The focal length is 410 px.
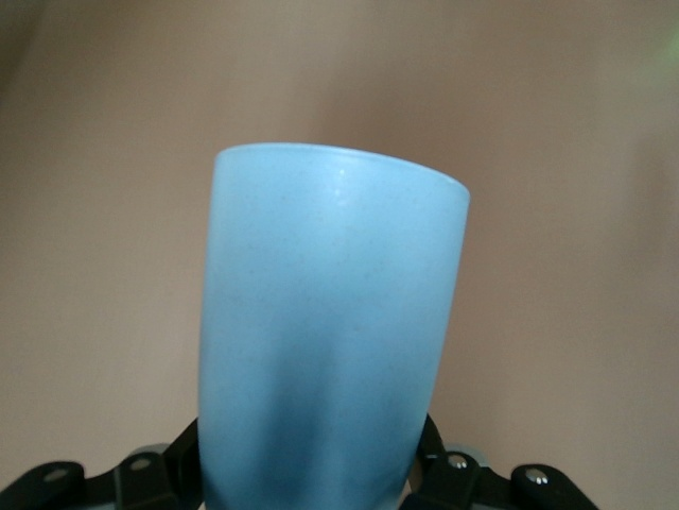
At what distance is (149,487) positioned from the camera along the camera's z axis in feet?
0.324

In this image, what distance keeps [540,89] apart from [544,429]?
0.465 m

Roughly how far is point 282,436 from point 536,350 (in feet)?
1.545

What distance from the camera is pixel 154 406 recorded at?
376 mm

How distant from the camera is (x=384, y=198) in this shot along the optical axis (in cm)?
8.7

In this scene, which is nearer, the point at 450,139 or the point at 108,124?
the point at 108,124

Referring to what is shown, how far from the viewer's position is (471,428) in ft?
1.464

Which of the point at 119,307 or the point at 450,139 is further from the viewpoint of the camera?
the point at 450,139

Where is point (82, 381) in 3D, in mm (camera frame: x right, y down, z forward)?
(-234, 110, 367)

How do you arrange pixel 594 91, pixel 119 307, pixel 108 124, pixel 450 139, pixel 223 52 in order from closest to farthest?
pixel 119 307 → pixel 108 124 → pixel 223 52 → pixel 450 139 → pixel 594 91

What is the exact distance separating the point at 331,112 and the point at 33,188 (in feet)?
1.063

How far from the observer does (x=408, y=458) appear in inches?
4.39

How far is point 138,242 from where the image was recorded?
0.408 m

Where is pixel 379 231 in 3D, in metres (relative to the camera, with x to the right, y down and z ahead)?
(0.008, -0.006, 0.088)

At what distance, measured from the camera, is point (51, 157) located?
0.407 m

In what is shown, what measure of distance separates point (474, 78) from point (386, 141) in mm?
179

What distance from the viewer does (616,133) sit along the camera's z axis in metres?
0.615
